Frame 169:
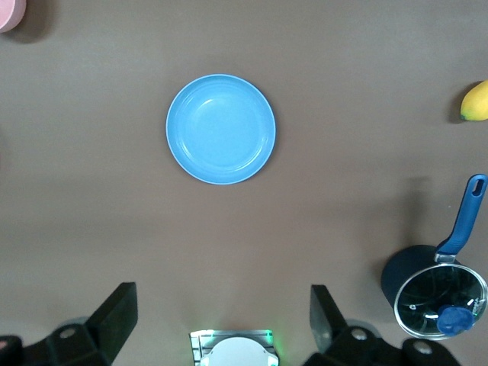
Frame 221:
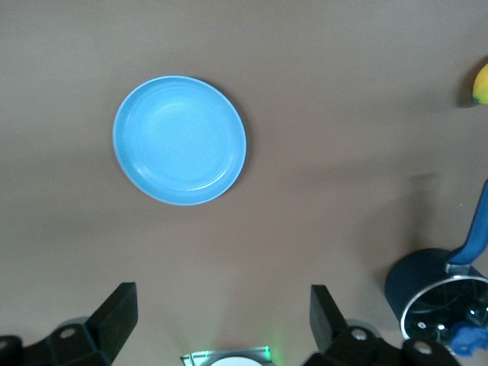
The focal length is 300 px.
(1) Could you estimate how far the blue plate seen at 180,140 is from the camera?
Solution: 45 cm.
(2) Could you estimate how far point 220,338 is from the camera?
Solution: 62 cm.
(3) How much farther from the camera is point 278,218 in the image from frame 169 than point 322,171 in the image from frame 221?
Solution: 13 cm.
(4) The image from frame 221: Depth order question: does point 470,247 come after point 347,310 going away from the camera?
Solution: No.
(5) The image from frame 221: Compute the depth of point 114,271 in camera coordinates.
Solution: 56 cm.
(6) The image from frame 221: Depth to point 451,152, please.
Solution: 46 cm.
